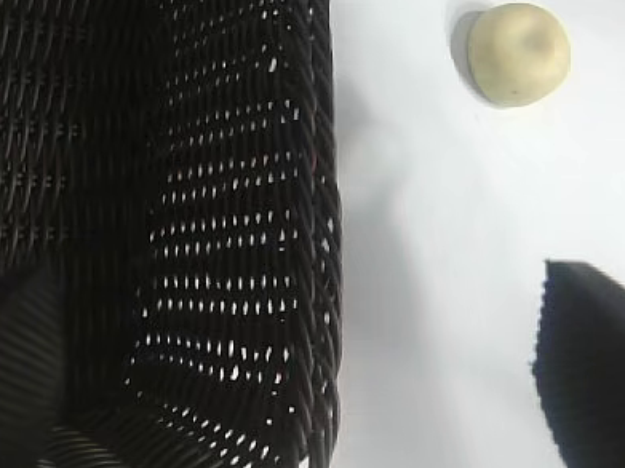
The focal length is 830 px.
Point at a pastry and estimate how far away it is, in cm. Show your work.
Location: (521, 53)
Endpoints: (519, 3), (519, 106)
Span in pixels = 106 - 3 = 103 px
True span: about 7.8 cm
Distance from the camera = focal length * true span / span in pixels = 830 * 7.8 / 103 = 62.9 cm
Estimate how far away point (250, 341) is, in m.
0.316
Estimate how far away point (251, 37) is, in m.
0.366
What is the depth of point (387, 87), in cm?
56.1
